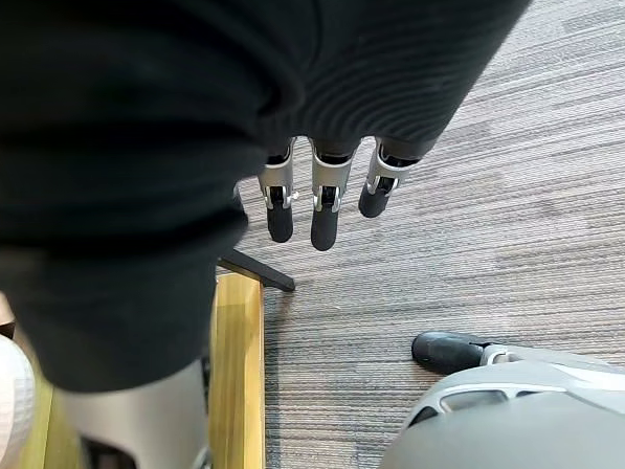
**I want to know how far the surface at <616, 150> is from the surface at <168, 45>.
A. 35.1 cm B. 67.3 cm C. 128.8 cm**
B

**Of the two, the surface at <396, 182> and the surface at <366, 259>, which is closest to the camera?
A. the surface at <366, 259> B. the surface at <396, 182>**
B

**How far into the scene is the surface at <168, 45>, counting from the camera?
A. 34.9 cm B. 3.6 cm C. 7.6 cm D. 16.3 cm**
B

